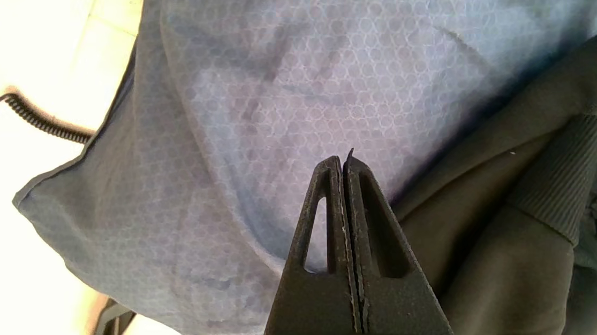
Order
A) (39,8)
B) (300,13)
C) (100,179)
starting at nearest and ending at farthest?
(300,13) → (100,179) → (39,8)

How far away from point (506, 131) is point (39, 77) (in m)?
0.728

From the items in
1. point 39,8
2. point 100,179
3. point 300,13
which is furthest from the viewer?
point 39,8

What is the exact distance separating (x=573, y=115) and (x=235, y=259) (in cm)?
21.6

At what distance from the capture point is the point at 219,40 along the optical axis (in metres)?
0.187

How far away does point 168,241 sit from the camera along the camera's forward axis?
8.52 inches

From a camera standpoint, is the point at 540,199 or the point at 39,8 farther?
the point at 39,8

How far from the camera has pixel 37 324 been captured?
2.215 feet

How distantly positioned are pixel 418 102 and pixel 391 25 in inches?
1.87

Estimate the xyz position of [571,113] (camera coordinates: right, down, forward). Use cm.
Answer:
(15.5, -3.1, 19.1)

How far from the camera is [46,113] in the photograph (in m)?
0.637

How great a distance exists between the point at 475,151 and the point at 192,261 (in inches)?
7.38

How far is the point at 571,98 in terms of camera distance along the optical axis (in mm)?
190

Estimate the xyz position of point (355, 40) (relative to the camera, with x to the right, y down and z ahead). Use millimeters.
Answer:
(31, -68, 186)

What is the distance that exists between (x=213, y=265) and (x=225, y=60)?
12.4cm

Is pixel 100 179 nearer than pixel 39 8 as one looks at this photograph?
Yes

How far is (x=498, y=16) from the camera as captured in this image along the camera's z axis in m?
0.202

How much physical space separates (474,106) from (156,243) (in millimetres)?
223

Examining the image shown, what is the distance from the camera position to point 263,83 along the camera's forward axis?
0.189 meters

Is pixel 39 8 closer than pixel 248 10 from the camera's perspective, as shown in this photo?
No

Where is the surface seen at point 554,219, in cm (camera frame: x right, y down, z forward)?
(13.9, 2.8, 18.1)

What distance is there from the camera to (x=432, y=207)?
8.08 inches

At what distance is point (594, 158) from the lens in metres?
0.186
